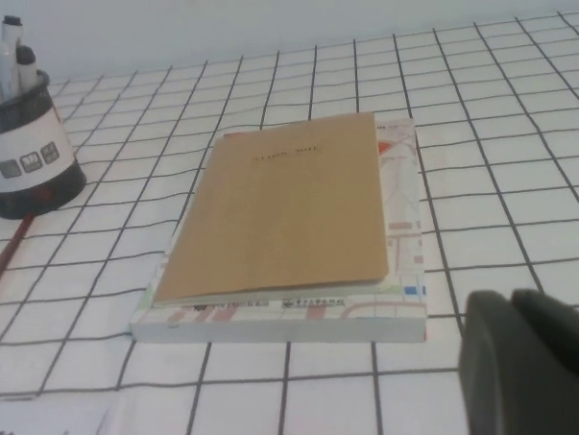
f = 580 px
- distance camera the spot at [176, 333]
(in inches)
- Roughly 13.5 in.
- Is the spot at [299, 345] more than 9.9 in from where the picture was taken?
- Yes.
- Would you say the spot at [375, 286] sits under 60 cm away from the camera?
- Yes.
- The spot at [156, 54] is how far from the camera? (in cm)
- Approximately 76.6 cm.
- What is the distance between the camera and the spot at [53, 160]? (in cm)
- It's roughly 49.6 cm from the lens.
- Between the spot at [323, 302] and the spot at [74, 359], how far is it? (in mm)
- About 154 mm apart.
